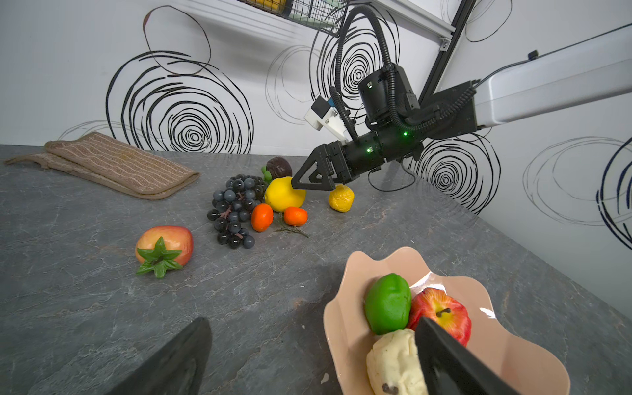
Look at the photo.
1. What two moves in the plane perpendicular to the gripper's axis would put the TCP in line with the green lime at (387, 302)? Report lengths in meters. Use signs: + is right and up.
(0.085, -0.119)
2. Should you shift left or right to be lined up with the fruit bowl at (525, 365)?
right
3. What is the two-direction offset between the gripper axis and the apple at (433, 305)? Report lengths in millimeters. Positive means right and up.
(136, -121)
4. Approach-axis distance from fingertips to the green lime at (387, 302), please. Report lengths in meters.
0.112
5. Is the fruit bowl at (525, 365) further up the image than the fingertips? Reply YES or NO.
NO.
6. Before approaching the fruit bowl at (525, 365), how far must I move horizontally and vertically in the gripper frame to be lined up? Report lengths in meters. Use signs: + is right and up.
(0.234, -0.172)
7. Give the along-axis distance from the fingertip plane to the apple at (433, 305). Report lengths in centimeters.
10.9
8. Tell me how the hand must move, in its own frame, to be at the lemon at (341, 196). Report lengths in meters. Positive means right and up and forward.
(0.063, -0.115, 0.360)
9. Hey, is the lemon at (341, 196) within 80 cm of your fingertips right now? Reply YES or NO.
YES.
